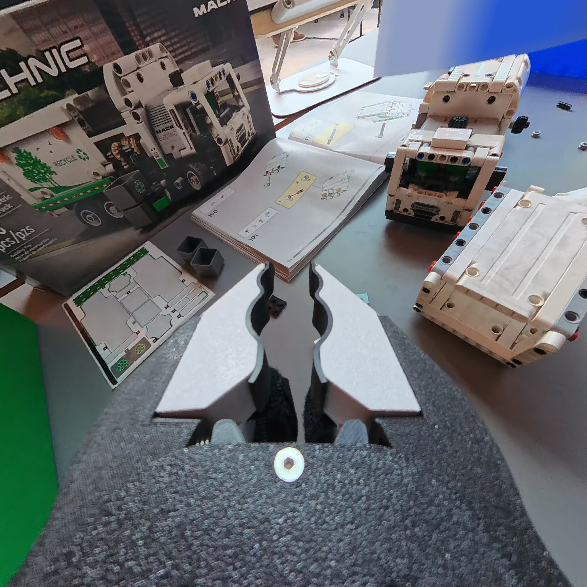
The distance between the lens and point (471,119) is 20.5 cm.
Looking at point (334,348) and point (521,355), the camera sits closer to point (334,348).
A string stretched from point (521,355) to point (198,348) would measure 17.8 cm.
Point (117,137) lies at a distance from point (9,239) of about 13.7 cm.
In camera coordinates, point (117,137) has a depth of 24.5 cm.
Seen from the camera, point (9,239) lies at a depth of 22.7 cm.
The depth at point (198,348) is 8.1 cm.
The camera sees point (329,16) at a depth of 342.2 cm.
